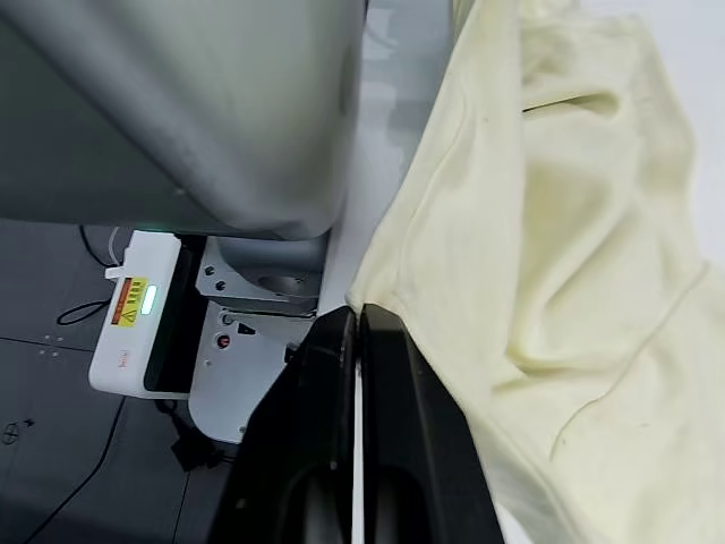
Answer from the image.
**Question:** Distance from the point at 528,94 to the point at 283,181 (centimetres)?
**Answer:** 19.0 cm

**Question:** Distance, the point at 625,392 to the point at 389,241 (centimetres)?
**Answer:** 14.5 cm

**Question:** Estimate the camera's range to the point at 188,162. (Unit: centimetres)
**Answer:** 8.3 cm

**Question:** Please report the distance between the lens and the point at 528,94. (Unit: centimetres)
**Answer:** 21.6 cm

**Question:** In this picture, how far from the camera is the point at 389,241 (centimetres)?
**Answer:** 11.2 cm

